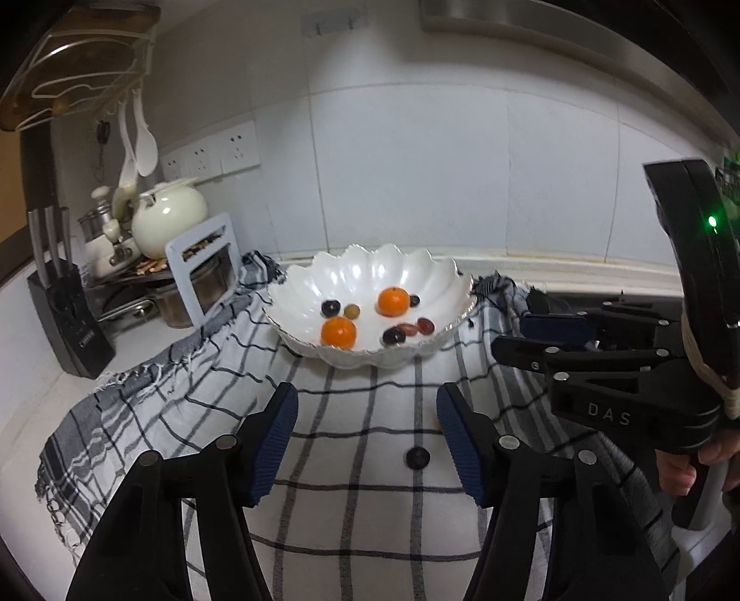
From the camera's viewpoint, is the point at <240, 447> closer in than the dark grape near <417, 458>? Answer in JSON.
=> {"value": true}
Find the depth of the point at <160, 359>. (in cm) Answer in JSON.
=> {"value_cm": 35.5}
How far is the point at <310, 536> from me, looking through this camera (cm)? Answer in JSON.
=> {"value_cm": 17.5}
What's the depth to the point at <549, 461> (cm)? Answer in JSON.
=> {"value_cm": 6.4}
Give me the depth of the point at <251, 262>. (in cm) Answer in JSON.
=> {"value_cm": 52.0}
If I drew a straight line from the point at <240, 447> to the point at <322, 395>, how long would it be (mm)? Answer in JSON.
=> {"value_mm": 242}
